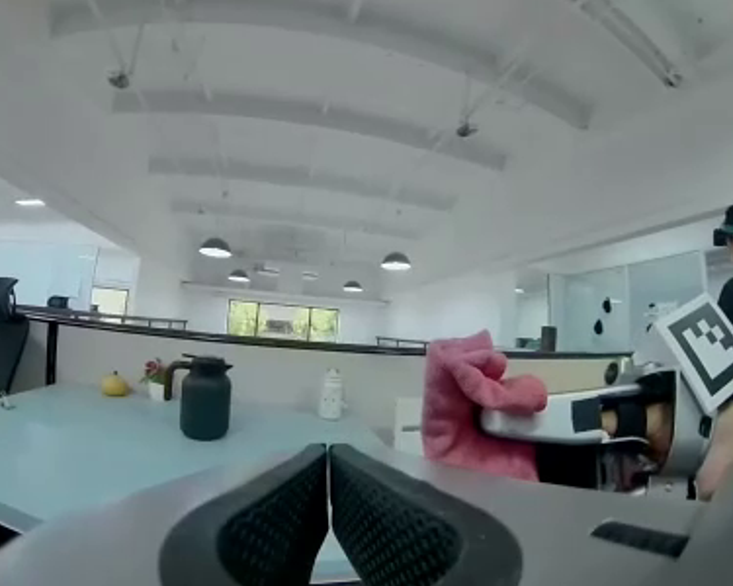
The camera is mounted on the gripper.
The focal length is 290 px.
Looking through the camera, the spot at pixel [352, 233] is about 6.14 m away.
Taking depth into account, the spot at pixel [118, 221] and the spot at pixel [219, 272] are 2.68 m apart.
The spot at pixel [274, 161] is at a depth of 4.30 m.
In the depth comparison of the spot at pixel [483, 254] and the spot at pixel [219, 272], the closer one is the spot at pixel [483, 254].
Relative to the camera, the spot at pixel [450, 284] is deeper than the spot at pixel [118, 221] by 2.25 m.
The spot at pixel [432, 276] has a depth from the camera of 6.09 m.
